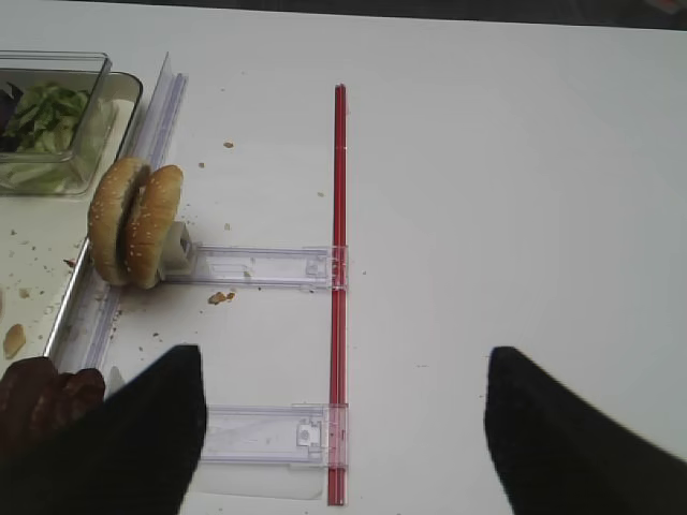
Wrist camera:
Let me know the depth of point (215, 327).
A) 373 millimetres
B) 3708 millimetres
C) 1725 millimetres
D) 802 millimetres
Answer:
A) 373 millimetres
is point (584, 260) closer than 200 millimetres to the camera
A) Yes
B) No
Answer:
B) No
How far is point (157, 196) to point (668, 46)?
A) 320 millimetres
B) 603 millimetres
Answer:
B) 603 millimetres
